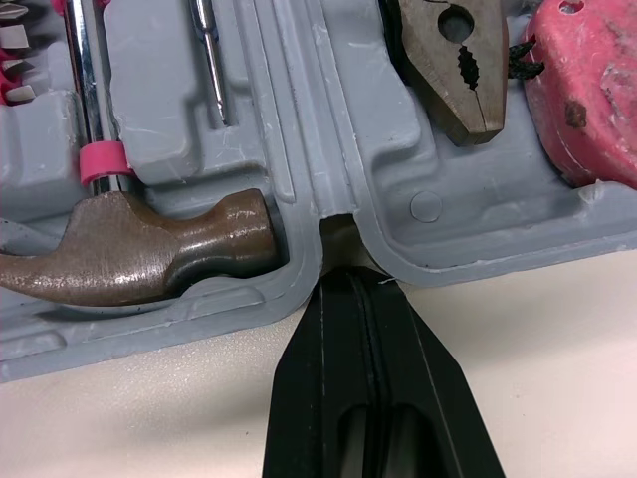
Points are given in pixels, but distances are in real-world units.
Let me check the distance from the spot at pixel (97, 113) to the spot at pixel (101, 144).
1.0 centimetres

distance camera the spot at pixel (516, 110)
10.5 centimetres

distance camera the spot at pixel (311, 278)
8.1 centimetres

